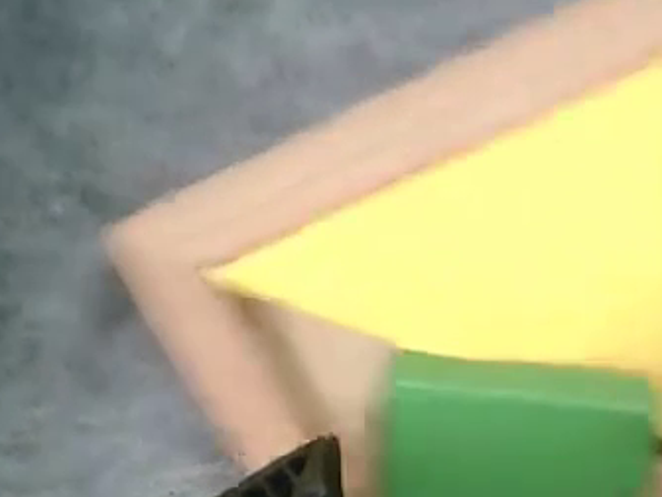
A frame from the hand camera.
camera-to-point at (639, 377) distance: 5 inches
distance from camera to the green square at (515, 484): 5 inches
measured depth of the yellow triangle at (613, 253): 5 inches
